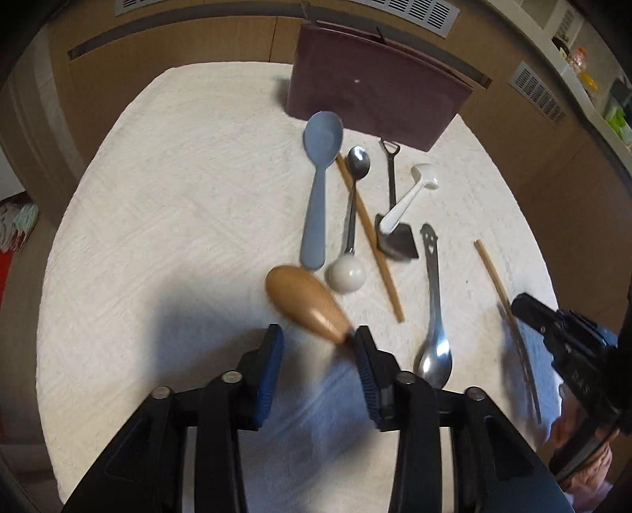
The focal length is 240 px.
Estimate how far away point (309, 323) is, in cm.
12.9
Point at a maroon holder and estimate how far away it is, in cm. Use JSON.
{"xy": [375, 87], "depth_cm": 18.1}
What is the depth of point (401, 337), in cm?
14.2
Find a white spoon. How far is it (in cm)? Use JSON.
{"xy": [411, 197], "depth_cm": 20.0}
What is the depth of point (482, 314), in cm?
16.5
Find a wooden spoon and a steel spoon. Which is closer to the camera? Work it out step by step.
Wooden spoon: pixel (306, 302), depth ≈ 13.0 cm
Steel spoon: pixel (435, 316), depth ≈ 15.4 cm
Depths: 13.0 < 15.4
Answer: wooden spoon
